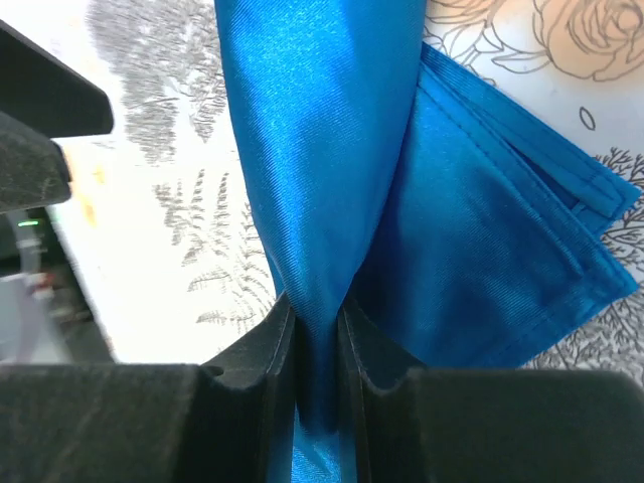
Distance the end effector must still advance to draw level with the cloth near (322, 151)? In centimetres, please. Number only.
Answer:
0.8
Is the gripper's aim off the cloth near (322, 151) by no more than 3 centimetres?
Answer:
nope
